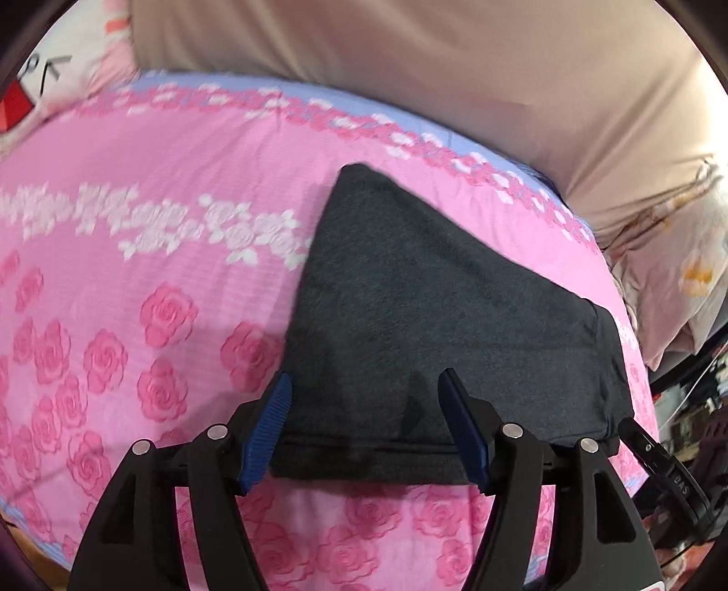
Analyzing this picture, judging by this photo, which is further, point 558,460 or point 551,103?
point 551,103

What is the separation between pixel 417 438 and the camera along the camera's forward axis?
13.1 centimetres

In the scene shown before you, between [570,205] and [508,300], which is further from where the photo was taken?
[570,205]

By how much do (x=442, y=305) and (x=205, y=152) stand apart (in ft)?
0.882

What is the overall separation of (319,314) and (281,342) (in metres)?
0.028

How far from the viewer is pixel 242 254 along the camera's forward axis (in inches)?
6.98

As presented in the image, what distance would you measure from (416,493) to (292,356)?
0.106m

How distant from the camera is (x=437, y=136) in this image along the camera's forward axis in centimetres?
43.6

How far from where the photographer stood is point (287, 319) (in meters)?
0.166

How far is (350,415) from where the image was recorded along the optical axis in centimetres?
13.1

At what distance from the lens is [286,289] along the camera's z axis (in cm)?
17.6

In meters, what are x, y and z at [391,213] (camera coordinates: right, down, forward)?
(0.020, -0.075, 0.225)

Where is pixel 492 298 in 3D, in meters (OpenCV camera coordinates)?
(0.100, -0.005, 0.210)

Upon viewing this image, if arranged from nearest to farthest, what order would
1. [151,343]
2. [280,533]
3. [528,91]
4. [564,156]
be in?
[280,533], [151,343], [528,91], [564,156]

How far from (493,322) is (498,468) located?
0.493ft

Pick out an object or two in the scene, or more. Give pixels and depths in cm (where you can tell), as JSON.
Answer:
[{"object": "dark grey pants", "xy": [432, 318], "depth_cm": 18.1}, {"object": "pink rose-print bed", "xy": [137, 227], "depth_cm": 15.4}, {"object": "floral pillow", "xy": [683, 273]}]

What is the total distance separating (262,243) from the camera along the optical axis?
7.42 inches

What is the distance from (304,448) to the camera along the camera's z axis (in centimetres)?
11.7
